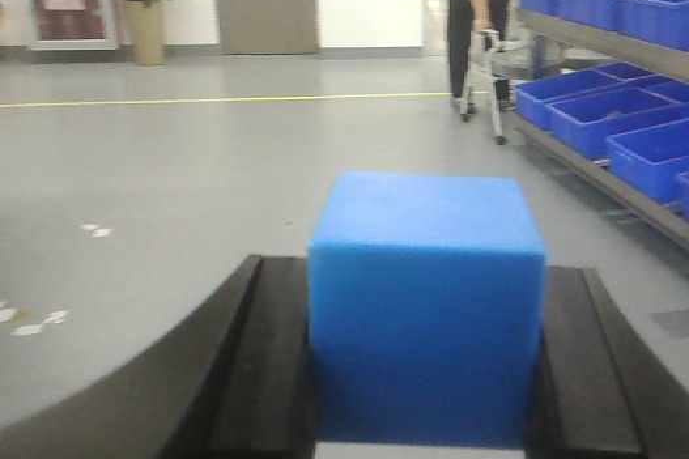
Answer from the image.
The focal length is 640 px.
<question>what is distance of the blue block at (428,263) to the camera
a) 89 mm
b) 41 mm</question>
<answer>a</answer>
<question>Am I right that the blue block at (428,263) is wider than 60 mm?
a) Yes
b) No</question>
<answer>b</answer>
